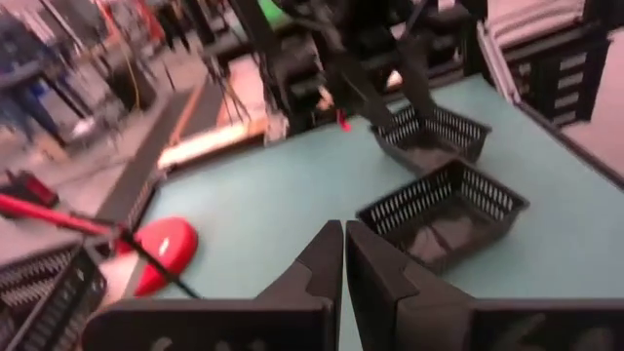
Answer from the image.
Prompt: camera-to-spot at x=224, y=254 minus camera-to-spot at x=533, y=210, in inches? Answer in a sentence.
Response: In this image, the spot at x=224, y=254 is behind the spot at x=533, y=210 by roughly 4.2 inches.

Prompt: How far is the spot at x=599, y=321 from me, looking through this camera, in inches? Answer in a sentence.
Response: From the look of it, the spot at x=599, y=321 is 1.4 inches from the camera.

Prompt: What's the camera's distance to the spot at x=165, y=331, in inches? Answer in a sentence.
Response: Seen from the camera, the spot at x=165, y=331 lies at a depth of 1.4 inches.

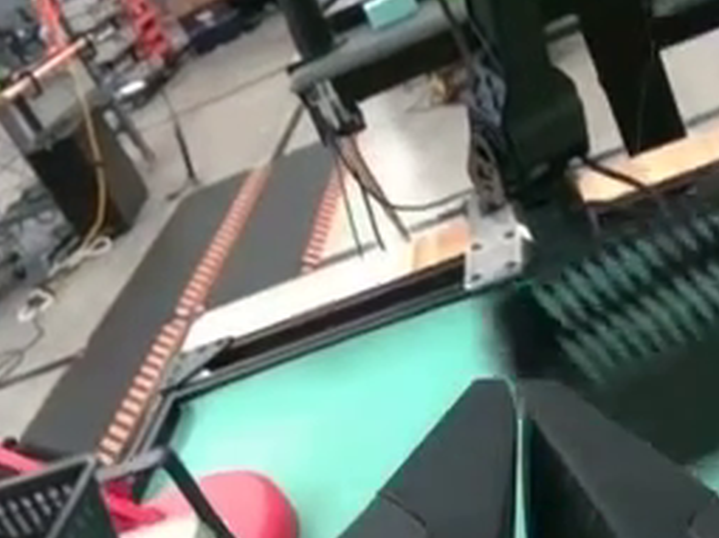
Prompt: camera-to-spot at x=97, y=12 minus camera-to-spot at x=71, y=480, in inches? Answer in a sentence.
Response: In this image, the spot at x=97, y=12 is behind the spot at x=71, y=480 by roughly 174.2 inches.

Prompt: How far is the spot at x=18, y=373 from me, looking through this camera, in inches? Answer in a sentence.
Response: From the look of it, the spot at x=18, y=373 is 135.9 inches from the camera.

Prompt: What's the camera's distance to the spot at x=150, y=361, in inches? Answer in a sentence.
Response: Seen from the camera, the spot at x=150, y=361 lies at a depth of 118.6 inches.

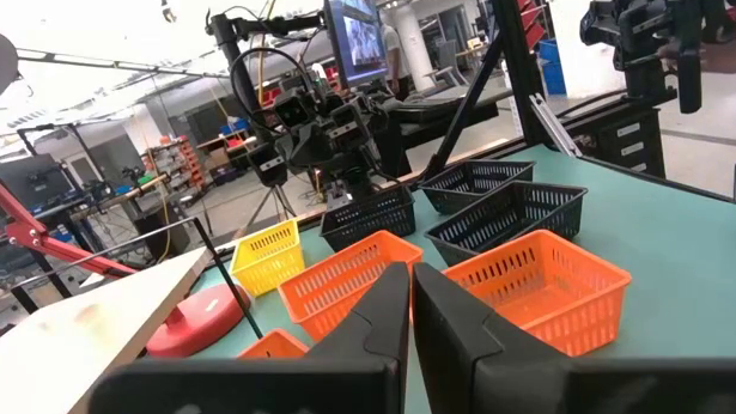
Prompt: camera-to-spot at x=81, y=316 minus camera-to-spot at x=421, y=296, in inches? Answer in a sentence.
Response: In this image, the spot at x=81, y=316 is behind the spot at x=421, y=296 by roughly 10.8 inches.

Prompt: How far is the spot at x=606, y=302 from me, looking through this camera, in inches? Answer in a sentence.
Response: From the look of it, the spot at x=606, y=302 is 11.6 inches from the camera.

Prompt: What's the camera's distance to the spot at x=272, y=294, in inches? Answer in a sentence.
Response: Seen from the camera, the spot at x=272, y=294 lies at a depth of 26.7 inches.

